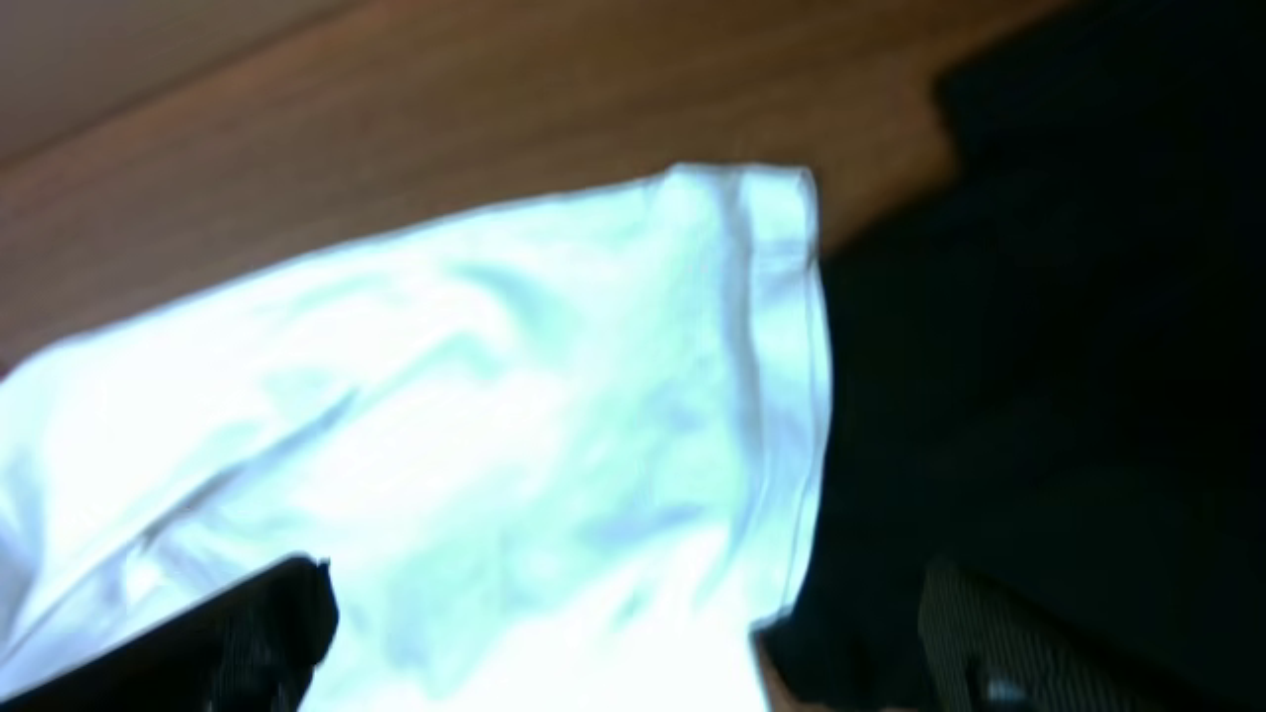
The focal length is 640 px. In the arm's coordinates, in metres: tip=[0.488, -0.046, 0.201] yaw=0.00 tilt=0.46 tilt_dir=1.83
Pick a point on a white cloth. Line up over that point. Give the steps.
White cloth: at (489, 408)
Going straight down, the gripper lands at: (685, 435)
Gap right in the image ≈ -0.095 m
Gap up in the image ≈ 0.011 m
Image right, in the arm's axes = (cos(yaw), sin(yaw)) = (cos(0.00), sin(0.00)) = (1.000, 0.000)
Image up, in the arm's axes = (-sin(yaw), cos(yaw)) = (0.000, 1.000)
Move = gap right * image right + gap up * image up = -0.095 * (1.000, 0.000) + 0.011 * (0.000, 1.000) = (-0.095, 0.011) m
New position = tip + move = (0.488, -0.046) + (-0.095, 0.011) = (0.393, -0.035) m
Length of the move = sqrt((-0.095)^2 + 0.011^2) = 0.096 m
Lined up already (within 0.02 m)? 0.096 >= 0.02, so no
